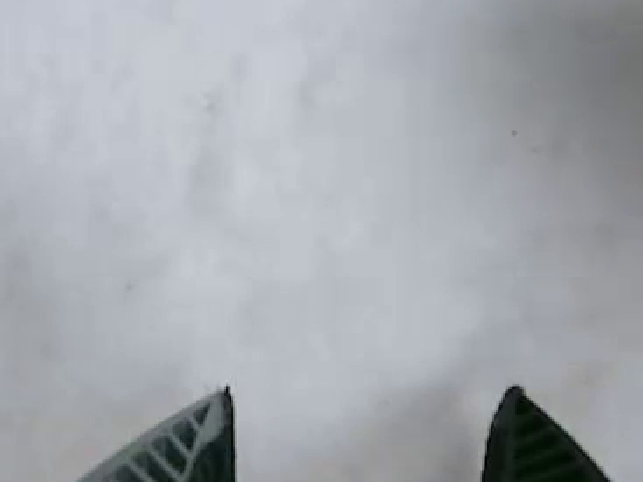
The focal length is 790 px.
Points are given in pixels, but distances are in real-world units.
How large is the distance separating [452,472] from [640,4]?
0.298 ft

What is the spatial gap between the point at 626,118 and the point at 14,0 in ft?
0.473

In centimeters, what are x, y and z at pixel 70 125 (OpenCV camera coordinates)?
(-5.8, -2.7, 18.3)

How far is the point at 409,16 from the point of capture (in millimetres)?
163

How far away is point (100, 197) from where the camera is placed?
6.96 inches

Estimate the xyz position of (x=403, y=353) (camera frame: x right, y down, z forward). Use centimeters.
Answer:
(1.6, 2.1, 15.1)

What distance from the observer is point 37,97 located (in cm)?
18.7

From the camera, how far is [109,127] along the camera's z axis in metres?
0.180

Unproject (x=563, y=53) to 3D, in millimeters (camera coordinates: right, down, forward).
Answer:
(45, -35, 152)

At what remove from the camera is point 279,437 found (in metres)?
0.151

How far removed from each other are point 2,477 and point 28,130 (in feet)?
0.263

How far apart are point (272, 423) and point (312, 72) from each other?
0.074 metres

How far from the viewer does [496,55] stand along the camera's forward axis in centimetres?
15.7

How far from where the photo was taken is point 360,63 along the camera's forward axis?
0.165 meters

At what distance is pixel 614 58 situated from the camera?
148mm

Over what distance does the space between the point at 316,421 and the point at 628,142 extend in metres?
0.076

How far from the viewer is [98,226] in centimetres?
17.5

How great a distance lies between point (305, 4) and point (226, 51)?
21 mm
